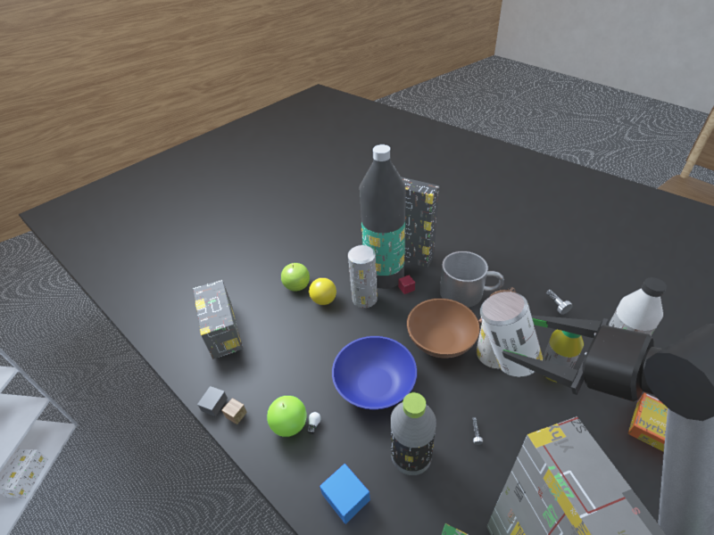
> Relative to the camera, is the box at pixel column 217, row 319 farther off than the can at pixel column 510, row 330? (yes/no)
Yes.
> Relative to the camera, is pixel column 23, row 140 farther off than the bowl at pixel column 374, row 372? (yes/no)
Yes.
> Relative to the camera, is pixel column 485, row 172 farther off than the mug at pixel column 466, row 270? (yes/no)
Yes.
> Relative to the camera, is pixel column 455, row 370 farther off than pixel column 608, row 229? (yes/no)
No.
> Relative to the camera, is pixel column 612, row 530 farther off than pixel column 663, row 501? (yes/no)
No.
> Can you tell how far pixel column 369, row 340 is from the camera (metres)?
0.806
